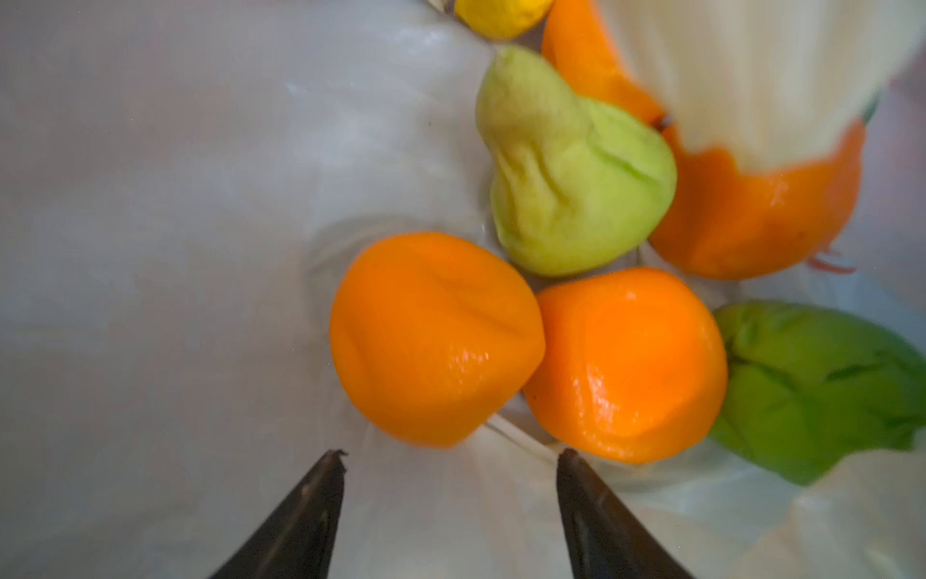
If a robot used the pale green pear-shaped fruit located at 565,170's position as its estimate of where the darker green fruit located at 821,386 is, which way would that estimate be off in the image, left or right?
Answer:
left
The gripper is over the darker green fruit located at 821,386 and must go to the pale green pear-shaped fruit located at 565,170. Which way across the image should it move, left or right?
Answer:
left
